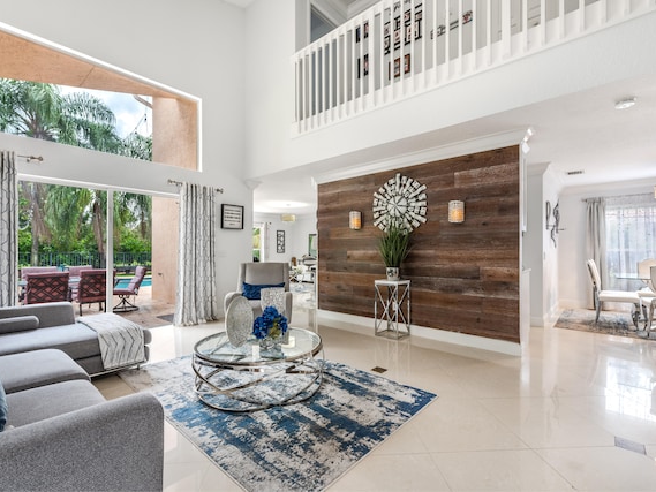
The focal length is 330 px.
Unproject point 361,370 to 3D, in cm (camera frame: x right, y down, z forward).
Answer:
(32, 118, 310)

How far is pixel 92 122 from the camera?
420cm

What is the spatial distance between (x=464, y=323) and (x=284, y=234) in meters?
9.48

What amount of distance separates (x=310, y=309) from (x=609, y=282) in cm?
596

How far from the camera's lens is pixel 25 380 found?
179 centimetres

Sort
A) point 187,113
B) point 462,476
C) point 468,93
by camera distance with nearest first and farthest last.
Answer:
1. point 462,476
2. point 468,93
3. point 187,113

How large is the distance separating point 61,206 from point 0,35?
1823 millimetres

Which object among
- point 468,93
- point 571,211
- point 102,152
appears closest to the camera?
point 468,93

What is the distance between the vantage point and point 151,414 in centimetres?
124

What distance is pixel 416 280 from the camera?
14.3 ft

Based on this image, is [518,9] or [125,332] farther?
[518,9]

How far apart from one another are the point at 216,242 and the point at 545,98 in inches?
182

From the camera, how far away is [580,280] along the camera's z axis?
6.68 meters

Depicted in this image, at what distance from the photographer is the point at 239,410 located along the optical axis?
2290 millimetres

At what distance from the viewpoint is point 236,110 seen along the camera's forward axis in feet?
18.1

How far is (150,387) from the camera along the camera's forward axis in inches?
106

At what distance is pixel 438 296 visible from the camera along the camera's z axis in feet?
13.6

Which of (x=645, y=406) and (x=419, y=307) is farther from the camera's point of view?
(x=419, y=307)

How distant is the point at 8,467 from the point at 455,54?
4.99 m

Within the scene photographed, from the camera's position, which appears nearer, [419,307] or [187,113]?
[419,307]

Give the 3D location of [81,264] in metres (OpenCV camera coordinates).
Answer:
(-3.08, 0.23, 4.09)

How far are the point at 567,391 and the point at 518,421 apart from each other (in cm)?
83

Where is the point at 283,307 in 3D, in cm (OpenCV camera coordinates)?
(-40, 54, 290)
